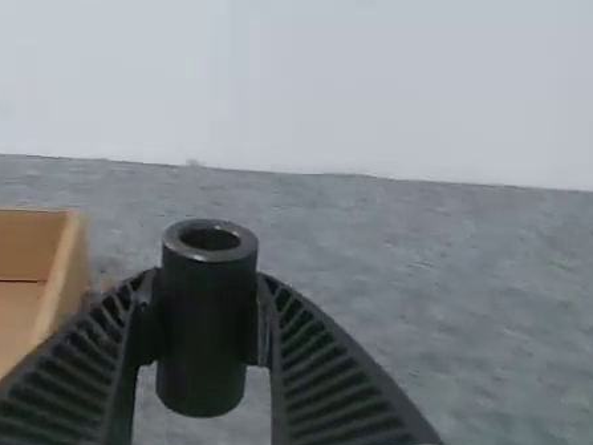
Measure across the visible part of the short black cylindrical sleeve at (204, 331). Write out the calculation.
True size: about 3.8 cm
Opposite edges: (204, 219), (204, 417)
Size in the image = 417 - 219 = 198 px
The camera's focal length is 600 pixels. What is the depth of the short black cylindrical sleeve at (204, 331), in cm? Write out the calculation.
Distance = focal length * true size / size in the image = 600 * 3.8 / 198 = 11.5 cm
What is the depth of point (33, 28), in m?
0.41
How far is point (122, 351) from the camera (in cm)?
9.5
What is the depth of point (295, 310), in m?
0.11
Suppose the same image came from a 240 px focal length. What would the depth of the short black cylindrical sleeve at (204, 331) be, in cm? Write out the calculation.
Distance = focal length * true size / size in the image = 240 * 3.8 / 198 = 4.6 cm
